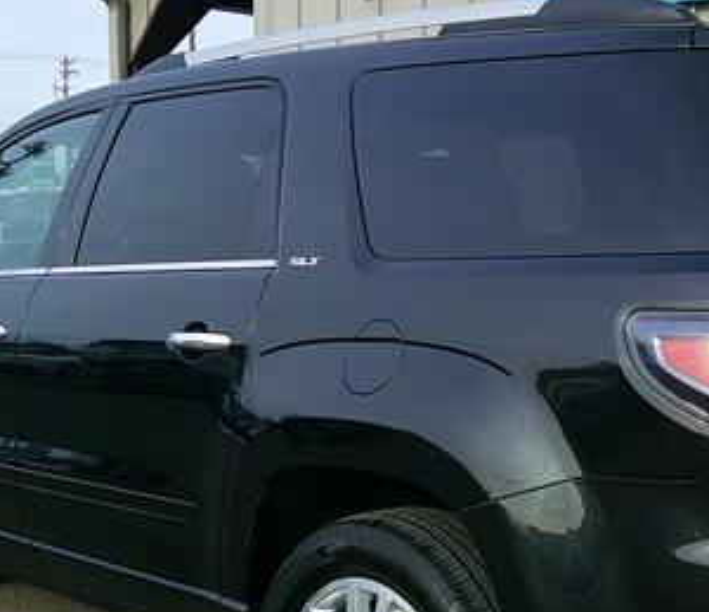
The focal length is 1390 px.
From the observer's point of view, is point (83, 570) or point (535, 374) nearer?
point (535, 374)

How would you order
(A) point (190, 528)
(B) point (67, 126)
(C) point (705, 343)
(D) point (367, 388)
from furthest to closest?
(B) point (67, 126), (A) point (190, 528), (D) point (367, 388), (C) point (705, 343)

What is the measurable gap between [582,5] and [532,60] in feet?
0.56

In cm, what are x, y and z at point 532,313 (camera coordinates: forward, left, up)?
(268, -34, -1)

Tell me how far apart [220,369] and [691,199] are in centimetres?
129

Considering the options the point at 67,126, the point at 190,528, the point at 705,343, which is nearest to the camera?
the point at 705,343

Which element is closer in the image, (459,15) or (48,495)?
(459,15)

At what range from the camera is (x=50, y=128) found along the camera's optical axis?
174 inches

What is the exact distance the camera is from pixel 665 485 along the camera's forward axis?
2.42 m

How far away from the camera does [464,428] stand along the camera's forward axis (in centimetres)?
272

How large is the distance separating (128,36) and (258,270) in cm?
820

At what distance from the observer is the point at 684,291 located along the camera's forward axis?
2461mm

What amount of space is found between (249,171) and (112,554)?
1096 millimetres

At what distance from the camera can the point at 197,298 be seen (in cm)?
350

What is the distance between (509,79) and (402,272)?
18.7 inches

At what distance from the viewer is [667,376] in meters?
2.45

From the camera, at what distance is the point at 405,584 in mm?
2834

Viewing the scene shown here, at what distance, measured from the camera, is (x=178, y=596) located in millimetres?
3564

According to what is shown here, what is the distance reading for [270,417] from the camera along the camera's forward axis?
10.4 feet

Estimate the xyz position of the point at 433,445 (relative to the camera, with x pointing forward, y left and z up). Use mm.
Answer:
(2769, -158, -278)

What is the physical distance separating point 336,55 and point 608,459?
1.39 metres

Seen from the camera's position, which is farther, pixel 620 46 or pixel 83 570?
pixel 83 570

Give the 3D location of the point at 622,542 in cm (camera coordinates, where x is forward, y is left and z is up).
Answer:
(246, -48, -43)
